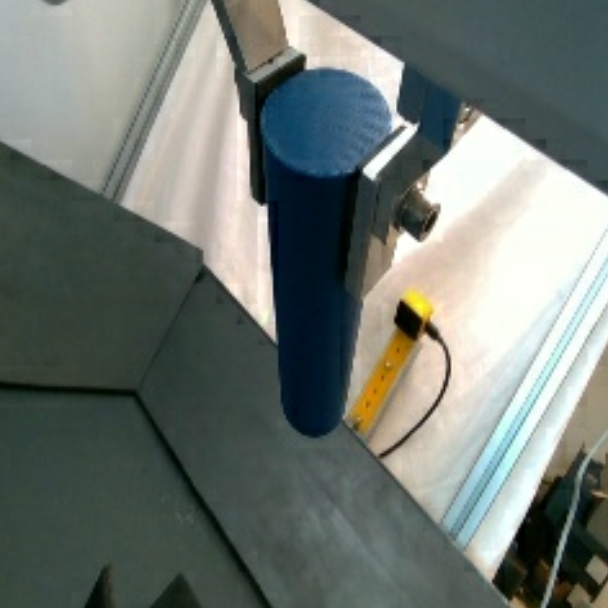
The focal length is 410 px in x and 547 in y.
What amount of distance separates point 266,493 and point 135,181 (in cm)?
74.1

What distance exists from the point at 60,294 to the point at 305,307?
46.1 cm

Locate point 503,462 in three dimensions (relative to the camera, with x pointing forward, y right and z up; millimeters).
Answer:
(550, 270, -161)

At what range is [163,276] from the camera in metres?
0.650

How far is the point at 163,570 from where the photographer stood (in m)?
0.399

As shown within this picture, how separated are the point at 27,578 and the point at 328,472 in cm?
34.2

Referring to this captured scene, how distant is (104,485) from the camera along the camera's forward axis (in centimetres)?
42.7

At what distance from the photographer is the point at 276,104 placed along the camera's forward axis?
0.416 feet

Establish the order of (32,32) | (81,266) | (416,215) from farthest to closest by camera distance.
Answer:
(32,32), (81,266), (416,215)

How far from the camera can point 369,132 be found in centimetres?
12.2

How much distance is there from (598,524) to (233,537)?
4324 mm

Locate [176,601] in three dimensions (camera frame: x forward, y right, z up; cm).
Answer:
(34.6, -11.2, -19.6)

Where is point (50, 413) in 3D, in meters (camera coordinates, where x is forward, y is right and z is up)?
(0.451, -0.292, -0.095)

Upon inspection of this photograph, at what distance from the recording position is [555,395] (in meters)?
0.556

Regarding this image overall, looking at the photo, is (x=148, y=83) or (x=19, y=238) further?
(x=148, y=83)

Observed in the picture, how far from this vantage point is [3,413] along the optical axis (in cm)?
40.7

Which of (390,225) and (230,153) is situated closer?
(390,225)

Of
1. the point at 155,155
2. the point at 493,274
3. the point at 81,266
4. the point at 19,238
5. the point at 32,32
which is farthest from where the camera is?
the point at 155,155

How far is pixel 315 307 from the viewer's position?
0.480 feet

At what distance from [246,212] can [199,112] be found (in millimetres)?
259

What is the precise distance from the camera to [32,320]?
459 millimetres

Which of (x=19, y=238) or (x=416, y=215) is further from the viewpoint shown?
(x=19, y=238)

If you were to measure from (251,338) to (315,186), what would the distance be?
54.6cm
